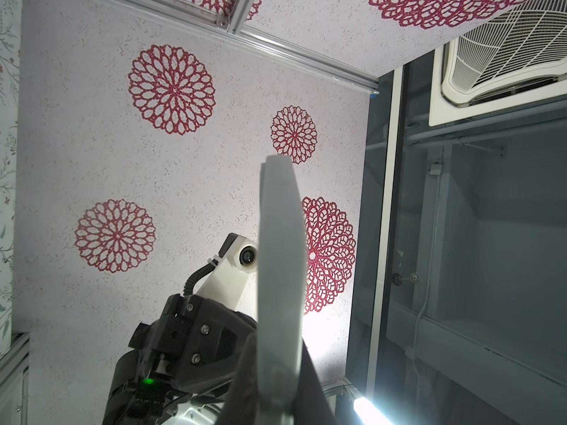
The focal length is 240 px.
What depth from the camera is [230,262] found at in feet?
0.869

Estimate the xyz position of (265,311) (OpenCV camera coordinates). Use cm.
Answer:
(-0.5, 2.4, 6.2)

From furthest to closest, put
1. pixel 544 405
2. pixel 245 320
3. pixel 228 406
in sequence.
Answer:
pixel 544 405, pixel 245 320, pixel 228 406

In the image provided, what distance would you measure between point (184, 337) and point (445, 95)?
2.204 m

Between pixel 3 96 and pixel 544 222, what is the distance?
2948 millimetres

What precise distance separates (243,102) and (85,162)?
421 millimetres

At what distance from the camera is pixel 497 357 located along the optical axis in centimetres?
177.5

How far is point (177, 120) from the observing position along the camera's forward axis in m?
0.620

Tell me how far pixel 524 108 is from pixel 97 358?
2253 mm

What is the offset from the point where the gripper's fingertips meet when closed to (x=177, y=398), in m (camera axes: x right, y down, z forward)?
(-0.125, 0.162, 0.192)

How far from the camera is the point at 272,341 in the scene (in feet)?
0.206

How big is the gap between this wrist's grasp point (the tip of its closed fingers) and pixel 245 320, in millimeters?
127

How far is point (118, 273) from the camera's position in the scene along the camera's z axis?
58.4 centimetres

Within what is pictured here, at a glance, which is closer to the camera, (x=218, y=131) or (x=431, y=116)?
(x=218, y=131)

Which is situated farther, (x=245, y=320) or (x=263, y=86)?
(x=263, y=86)

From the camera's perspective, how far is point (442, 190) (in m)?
2.190

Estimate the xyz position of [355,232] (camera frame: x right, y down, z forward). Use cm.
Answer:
(26.8, 7.1, 91.2)

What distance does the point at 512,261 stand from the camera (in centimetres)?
209.0

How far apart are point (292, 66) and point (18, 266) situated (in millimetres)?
851

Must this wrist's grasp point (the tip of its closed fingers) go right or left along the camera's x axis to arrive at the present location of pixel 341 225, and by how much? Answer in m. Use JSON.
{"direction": "right", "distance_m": 0.214}

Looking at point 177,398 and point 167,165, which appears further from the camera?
point 167,165

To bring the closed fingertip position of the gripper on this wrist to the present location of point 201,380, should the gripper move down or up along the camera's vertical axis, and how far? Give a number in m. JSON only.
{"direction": "down", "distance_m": 0.072}

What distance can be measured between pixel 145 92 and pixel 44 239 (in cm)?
39.6

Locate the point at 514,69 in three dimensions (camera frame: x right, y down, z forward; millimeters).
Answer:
(1323, -764, 1419)

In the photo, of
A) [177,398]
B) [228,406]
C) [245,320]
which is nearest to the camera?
[228,406]

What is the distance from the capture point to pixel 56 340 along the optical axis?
0.538 meters

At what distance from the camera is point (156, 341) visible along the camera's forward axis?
0.660 ft
